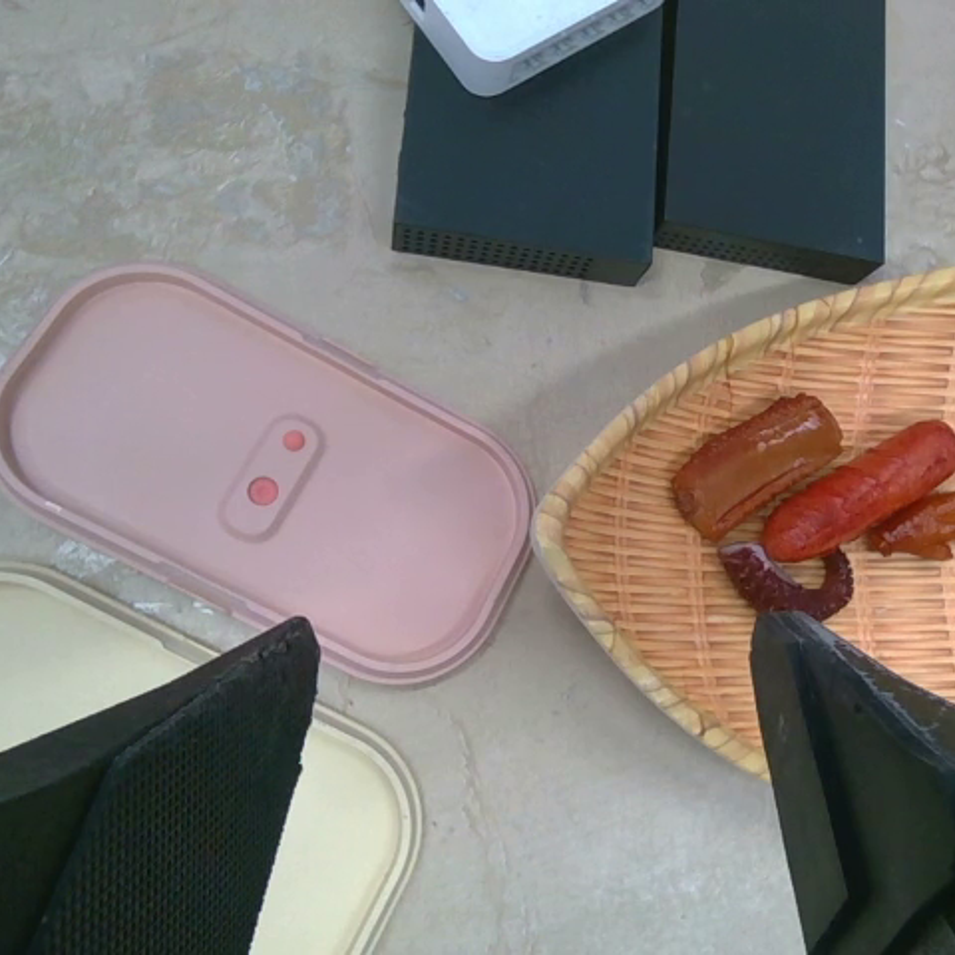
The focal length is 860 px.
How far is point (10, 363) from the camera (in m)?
0.286
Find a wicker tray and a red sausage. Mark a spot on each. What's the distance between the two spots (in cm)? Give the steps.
Wicker tray: pixel (888, 347), depth ≈ 35.6 cm
Red sausage: pixel (912, 462), depth ≈ 33.8 cm
Gap in the image plane ≈ 4.9 cm
Depth gap = 35.6 - 33.8 = 1.8 cm
Straight-line distance = √(gap in the image plane² + depth gap²) = √(4.9² + 1.8²) = 5.2 cm
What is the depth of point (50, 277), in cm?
30.1
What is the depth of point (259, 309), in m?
0.318
